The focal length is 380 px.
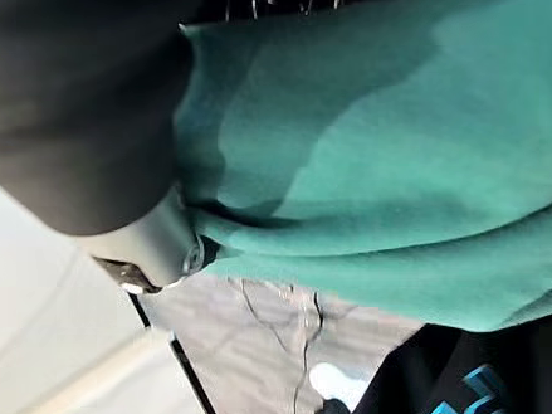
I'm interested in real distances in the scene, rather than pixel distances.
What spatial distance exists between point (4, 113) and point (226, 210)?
0.06m

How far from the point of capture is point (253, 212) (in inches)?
4.20

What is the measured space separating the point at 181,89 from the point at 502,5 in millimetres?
74

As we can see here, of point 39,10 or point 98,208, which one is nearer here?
point 39,10

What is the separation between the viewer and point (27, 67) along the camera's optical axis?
0.06 meters

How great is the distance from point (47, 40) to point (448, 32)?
0.327 ft

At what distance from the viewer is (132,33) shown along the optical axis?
0.07 m

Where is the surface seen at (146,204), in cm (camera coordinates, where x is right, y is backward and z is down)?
(-3.5, -10.1, -0.1)

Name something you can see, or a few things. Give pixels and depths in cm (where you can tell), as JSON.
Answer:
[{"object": "green cloth", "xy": [421, 162]}, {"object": "dark cover", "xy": [45, 35], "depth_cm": 5.8}]

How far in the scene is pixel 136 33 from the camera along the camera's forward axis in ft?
0.22

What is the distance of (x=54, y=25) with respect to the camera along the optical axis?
2.30 inches

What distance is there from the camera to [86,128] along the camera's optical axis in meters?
0.07

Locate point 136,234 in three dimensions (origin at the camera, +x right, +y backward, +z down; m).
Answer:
(-0.040, -0.106, 0.008)

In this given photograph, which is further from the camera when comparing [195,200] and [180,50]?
[195,200]

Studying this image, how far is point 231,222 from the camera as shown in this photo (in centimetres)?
11.0

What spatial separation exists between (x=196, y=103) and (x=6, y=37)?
0.05 m

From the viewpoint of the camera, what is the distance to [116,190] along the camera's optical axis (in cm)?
9.3

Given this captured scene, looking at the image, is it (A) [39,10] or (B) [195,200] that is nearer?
(A) [39,10]
